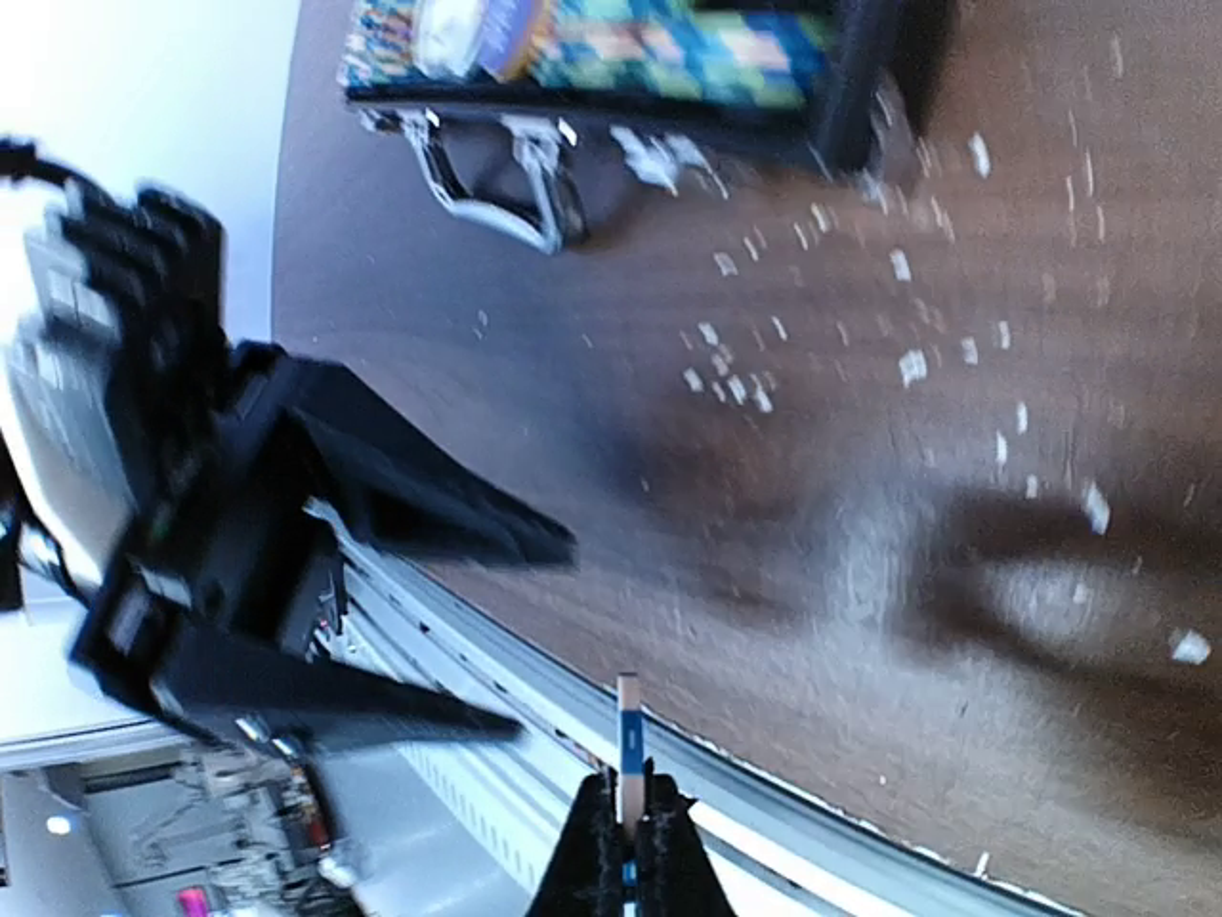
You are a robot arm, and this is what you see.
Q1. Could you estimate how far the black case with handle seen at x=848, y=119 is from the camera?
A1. 3.7 inches or so.

